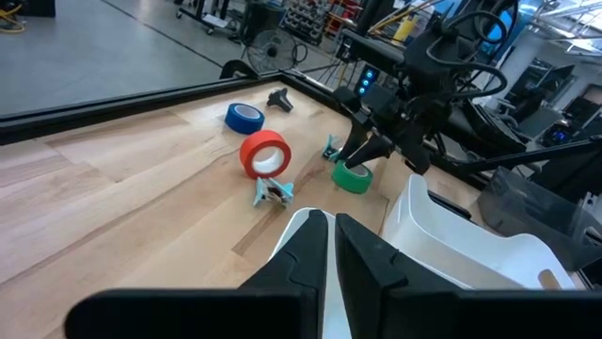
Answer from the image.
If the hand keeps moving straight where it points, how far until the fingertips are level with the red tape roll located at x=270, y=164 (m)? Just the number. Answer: 0.291
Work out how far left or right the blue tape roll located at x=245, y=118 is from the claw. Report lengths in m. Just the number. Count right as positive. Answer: -0.101
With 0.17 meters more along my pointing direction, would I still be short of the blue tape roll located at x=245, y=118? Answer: yes
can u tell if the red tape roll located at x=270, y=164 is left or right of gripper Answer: left
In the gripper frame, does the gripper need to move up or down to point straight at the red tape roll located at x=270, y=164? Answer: down
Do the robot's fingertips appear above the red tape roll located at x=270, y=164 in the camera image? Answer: no
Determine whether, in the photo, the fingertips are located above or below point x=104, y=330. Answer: above
